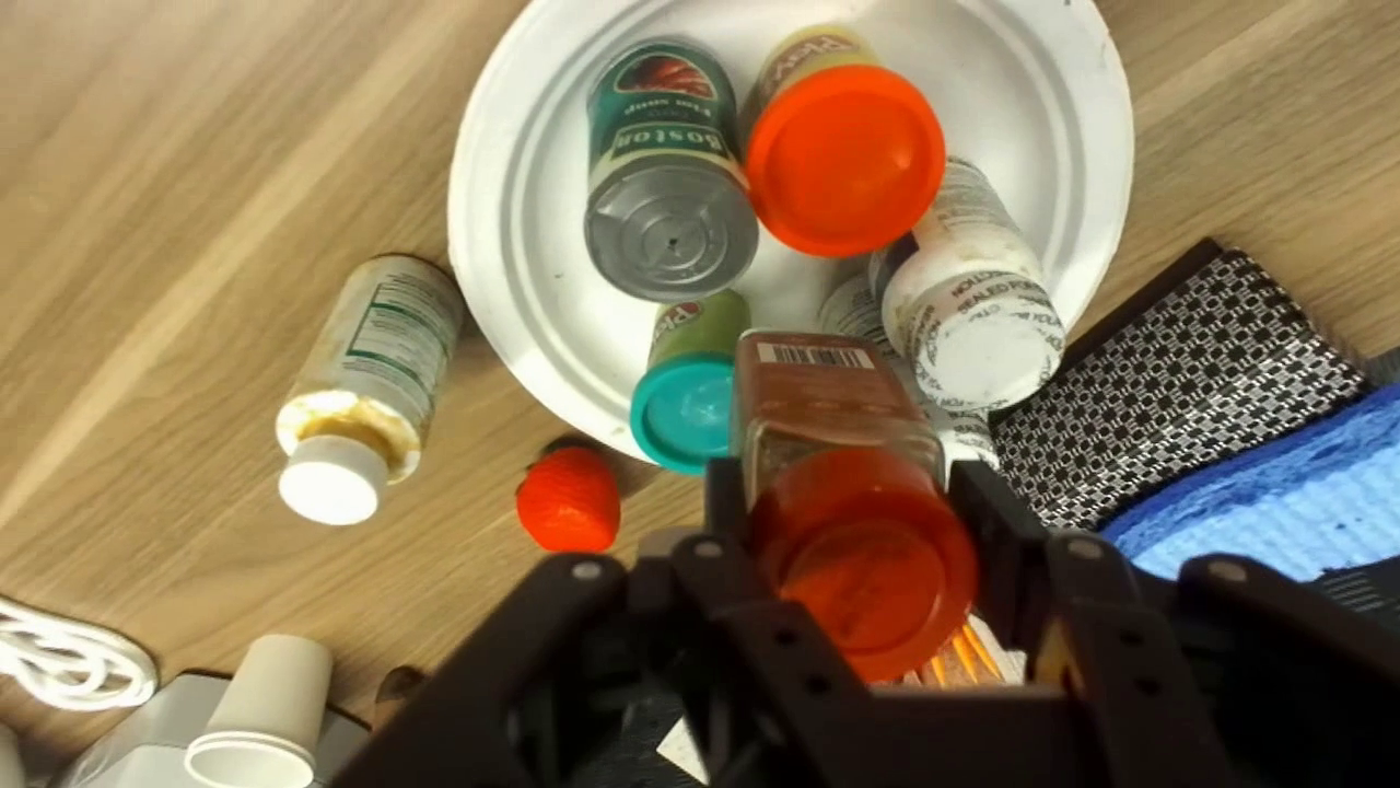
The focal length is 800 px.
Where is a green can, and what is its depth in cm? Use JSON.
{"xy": [668, 220], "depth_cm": 20.1}
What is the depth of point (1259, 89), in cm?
25.1
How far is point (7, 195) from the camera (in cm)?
26.7
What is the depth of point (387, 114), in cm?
25.0
